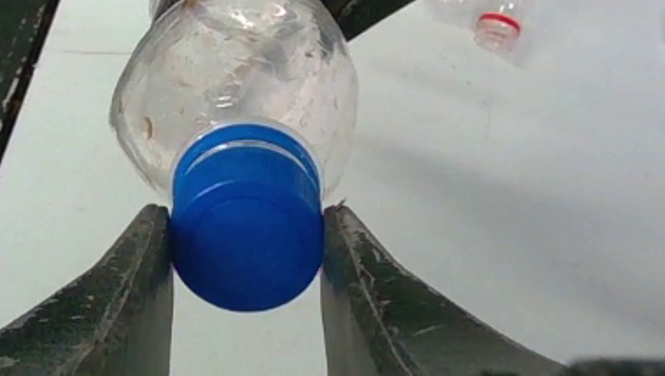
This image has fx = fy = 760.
- From this vantage point, how far off is pixel (53, 149) in millimeters? Just the number.
= 422
- please estimate depth for pixel (258, 2)
In millimeters, please. Just the number.
= 188
- Find the depth of pixel (193, 112). In millimeters, please. Just the number.
= 171
- Does pixel (293, 348) sit beyond the 1000 millimeters mark from the camera?
= No.
- Estimate how far from the lens pixel (86, 100) is. In millimeters, please. Just the number.
= 437
- Find the distance between pixel (440, 63) and the camera. In millimeters, please. Just the number.
= 553
- distance from pixel (193, 112) to pixel (86, 100) in millimeters? Just the number.
= 292
- Could you work out the distance between pixel (258, 2) and pixel (459, 261) in millimeters? Just the number.
= 356
